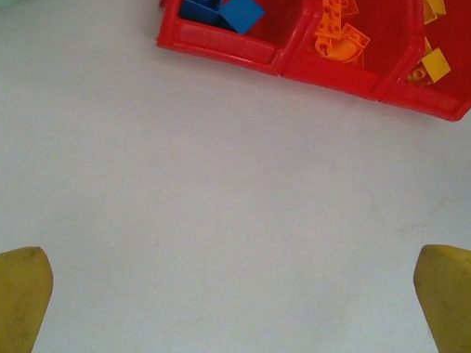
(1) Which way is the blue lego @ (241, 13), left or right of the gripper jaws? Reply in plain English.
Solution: Right, no doubt.
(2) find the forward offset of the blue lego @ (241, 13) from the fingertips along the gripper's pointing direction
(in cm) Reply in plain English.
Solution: Looks like 28.1 centimetres.
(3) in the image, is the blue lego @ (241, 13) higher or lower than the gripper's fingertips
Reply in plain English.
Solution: The blue lego @ (241, 13) is higher in the image.
